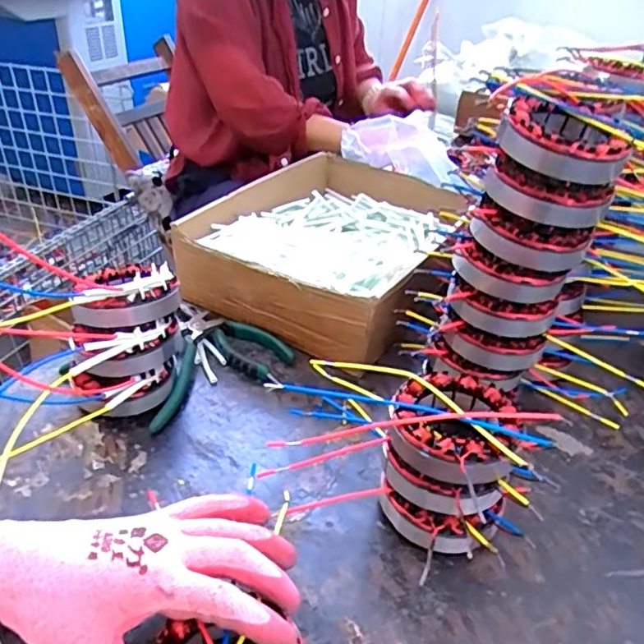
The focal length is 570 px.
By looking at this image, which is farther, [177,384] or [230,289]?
[230,289]

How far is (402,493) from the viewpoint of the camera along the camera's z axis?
1.266ft

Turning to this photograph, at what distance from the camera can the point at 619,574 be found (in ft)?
1.297

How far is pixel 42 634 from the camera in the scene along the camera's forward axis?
276 mm

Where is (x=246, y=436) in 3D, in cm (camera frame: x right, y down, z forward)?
(-6.3, 9.6, 47.7)

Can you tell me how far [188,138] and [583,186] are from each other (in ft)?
2.781

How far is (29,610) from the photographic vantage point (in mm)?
274

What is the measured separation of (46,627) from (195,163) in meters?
0.903

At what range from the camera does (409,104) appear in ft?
3.054

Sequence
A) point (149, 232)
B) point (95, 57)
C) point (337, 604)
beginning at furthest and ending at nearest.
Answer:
point (95, 57) → point (149, 232) → point (337, 604)

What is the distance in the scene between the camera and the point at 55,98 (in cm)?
127.4

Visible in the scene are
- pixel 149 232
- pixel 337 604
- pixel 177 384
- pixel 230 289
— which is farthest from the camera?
pixel 149 232

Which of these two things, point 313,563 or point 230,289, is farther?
point 230,289

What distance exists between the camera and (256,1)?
2.974ft

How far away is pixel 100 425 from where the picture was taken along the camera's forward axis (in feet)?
1.540

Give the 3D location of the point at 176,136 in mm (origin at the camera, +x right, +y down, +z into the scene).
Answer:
(-282, -358, 1103)

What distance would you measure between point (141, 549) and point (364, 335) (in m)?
0.274

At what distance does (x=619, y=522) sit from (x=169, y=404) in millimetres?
367

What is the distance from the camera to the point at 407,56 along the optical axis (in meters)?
1.832

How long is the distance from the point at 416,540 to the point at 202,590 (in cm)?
15.5

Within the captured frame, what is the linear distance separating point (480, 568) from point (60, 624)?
0.263m

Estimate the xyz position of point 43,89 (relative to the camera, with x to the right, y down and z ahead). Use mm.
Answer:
(-624, -521, 1282)
